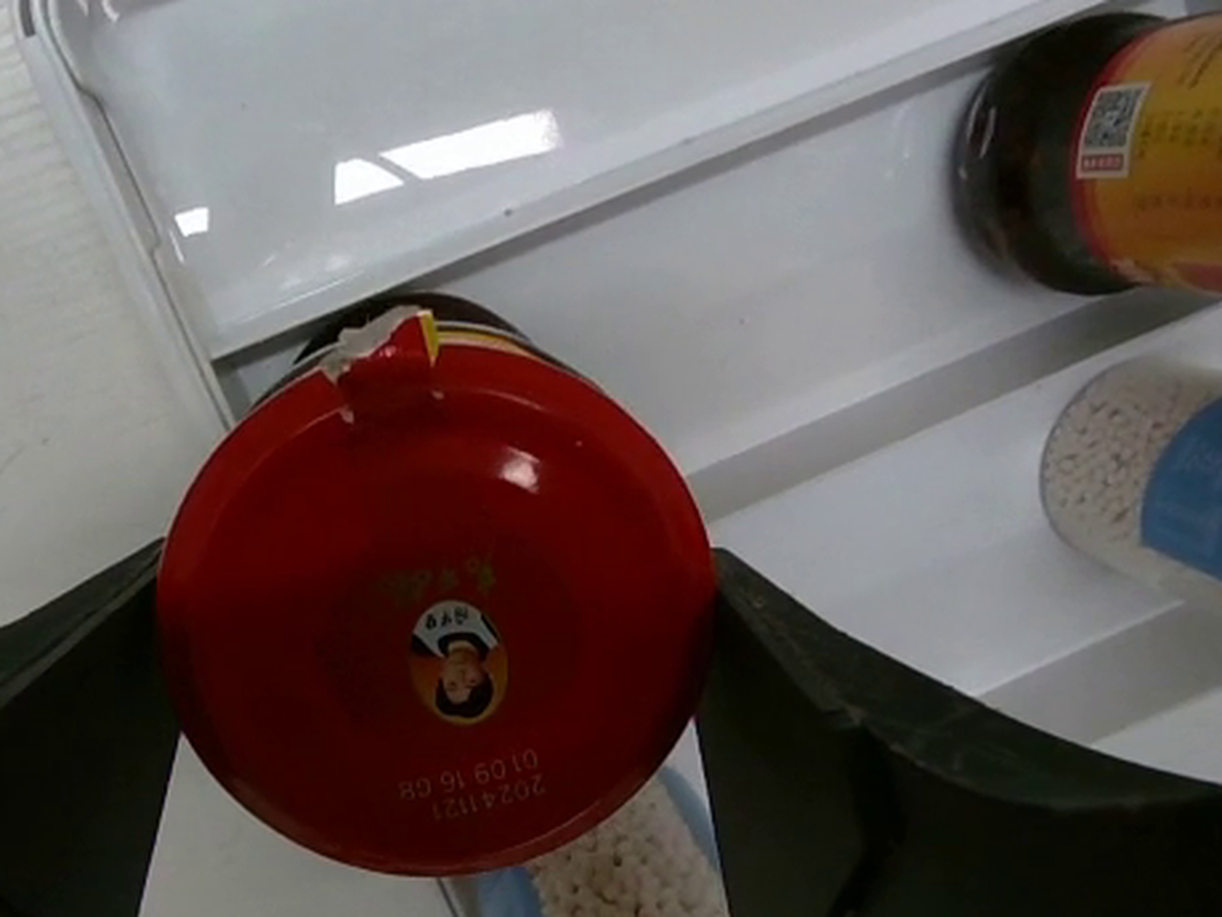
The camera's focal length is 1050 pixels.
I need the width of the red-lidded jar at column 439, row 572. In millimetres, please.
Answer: 64mm.
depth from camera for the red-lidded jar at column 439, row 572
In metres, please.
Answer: 0.116m.
